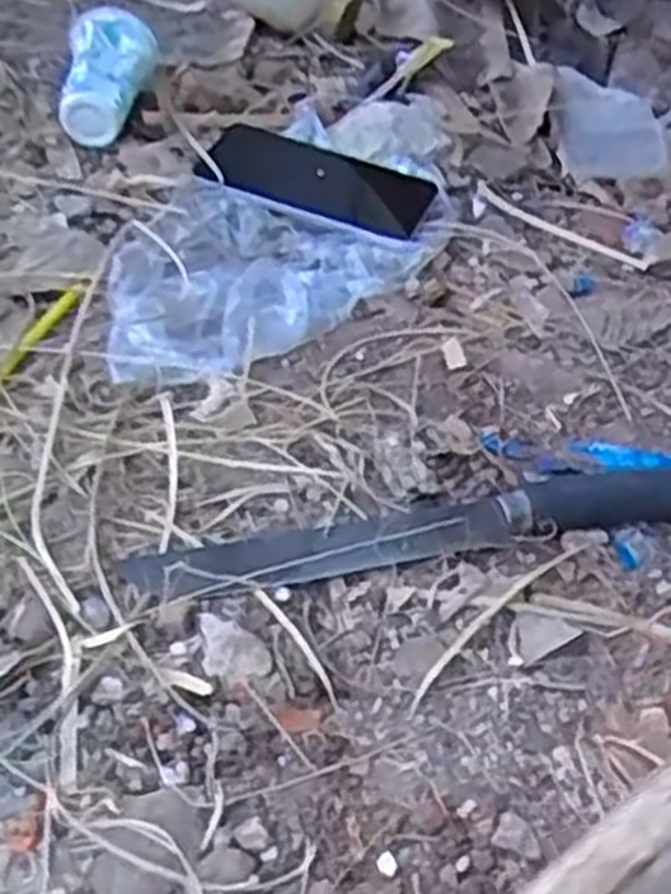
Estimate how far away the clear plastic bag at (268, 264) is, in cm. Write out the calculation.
Endpoints: (107, 349), (445, 141)
Actual span ≈ 26.7 cm
Span in pixels = √((445 - 107)² + (349 - 141)²) = 397 px
Focal length ≈ 1050 px
Depth = focal length × actual span / span in pixels = 1050 × 26.7 / 397 = 70.6 cm
